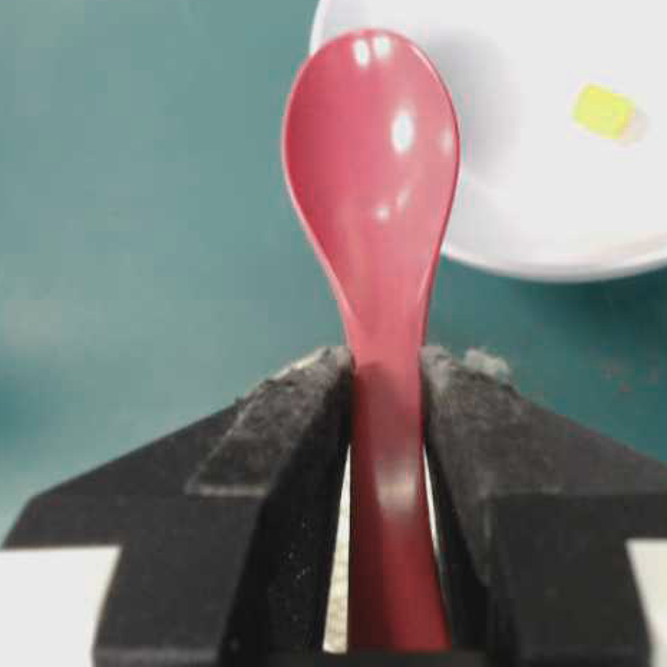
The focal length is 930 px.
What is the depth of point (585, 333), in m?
0.285
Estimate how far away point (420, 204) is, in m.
0.178
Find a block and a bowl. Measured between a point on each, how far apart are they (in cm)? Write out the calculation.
Block: at (604, 111), depth ≈ 27.9 cm
Bowl: at (623, 167), depth ≈ 28.6 cm
Offset across the image ≈ 1.7 cm
Depth offset = 28.6 - 27.9 = 0.7 cm
Total distance = √(offset across the image² + depth offset²) = √(1.7² + 0.7²) = 1.8 cm
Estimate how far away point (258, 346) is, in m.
0.307
